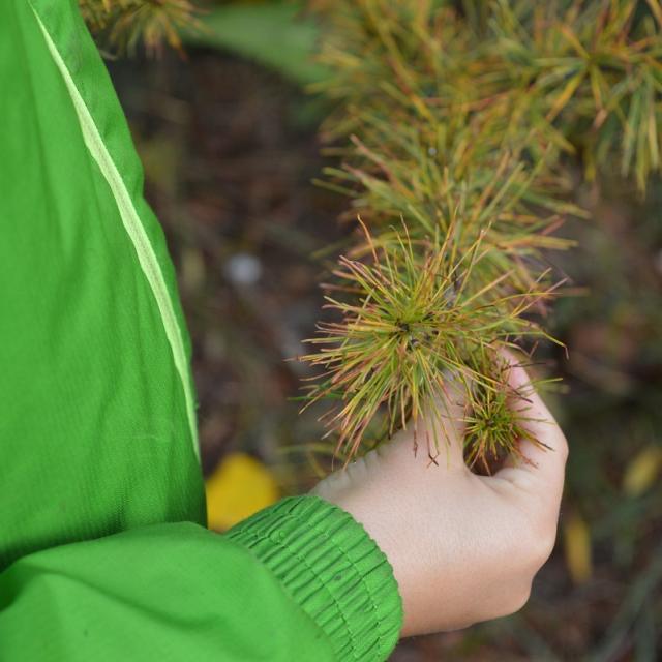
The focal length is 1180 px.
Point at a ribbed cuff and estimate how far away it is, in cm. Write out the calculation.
Position in the image: (330, 572)
Opposite edges: (270, 508), (394, 644)
Span in the image = sqrt((394 - 270)^2 + (644 - 508)^2) = 184 px
Physical span: about 6.4 cm
Depth = focal length * physical span / span in the image = 1180 * 6.4 / 184 = 41.0 cm
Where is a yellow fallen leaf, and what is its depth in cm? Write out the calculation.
Position in the image: (238, 490)
Opposite edges: (208, 523), (263, 464)
Span in the image = sqrt((263 - 208)^2 + (523 - 464)^2) = 81 px
Physical span: about 5.2 cm
Depth = focal length * physical span / span in the image = 1180 * 5.2 / 81 = 75.8 cm
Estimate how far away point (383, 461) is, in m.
0.448
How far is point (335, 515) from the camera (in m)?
0.421
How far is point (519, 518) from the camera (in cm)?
44.6
